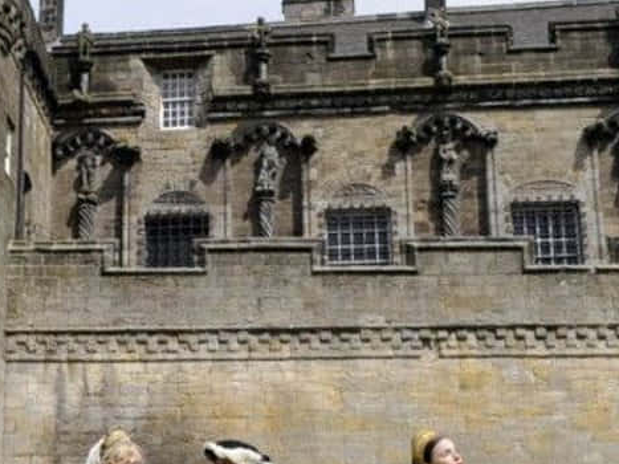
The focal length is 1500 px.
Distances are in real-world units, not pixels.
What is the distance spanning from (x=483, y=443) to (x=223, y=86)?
458 inches

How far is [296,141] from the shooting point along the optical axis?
3310cm

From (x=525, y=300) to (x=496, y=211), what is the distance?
654cm

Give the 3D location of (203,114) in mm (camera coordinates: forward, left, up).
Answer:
(33692, 2380, 2621)

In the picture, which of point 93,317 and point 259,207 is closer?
point 93,317

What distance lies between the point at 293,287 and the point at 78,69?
32.7 feet

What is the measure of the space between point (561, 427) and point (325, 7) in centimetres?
1738

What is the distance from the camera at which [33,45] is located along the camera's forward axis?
96.2 ft

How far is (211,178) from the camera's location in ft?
109

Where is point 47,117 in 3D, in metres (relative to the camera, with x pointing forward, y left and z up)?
(32.12, 5.64, 2.47)

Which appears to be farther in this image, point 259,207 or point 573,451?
point 259,207

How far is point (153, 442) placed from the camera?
82.6ft

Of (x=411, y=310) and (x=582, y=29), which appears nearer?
(x=411, y=310)

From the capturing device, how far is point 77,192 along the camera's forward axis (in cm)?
3261

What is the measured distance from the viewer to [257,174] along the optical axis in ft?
108

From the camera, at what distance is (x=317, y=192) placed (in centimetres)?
3295

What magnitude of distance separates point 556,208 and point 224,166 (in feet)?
23.8

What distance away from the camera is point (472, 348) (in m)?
25.9

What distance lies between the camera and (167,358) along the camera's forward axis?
2565 centimetres

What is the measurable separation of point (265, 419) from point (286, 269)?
2.68 m

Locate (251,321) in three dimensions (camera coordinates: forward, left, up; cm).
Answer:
(2592, 101, -155)
